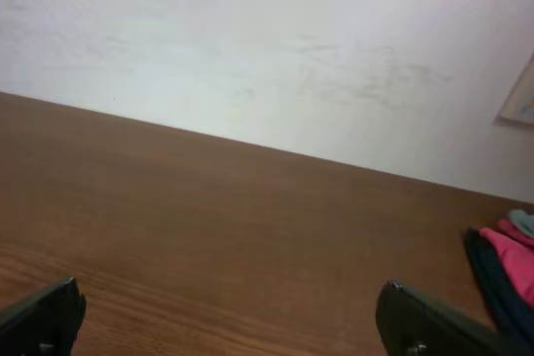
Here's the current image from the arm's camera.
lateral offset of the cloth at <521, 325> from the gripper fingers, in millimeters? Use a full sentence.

Laterally, the cloth at <521, 325> lies away from the gripper tips by 284 mm right.

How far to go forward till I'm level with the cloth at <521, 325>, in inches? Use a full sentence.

Along the gripper's pointing direction, the cloth at <521, 325> lies ahead of the fingertips by 6.0 in.

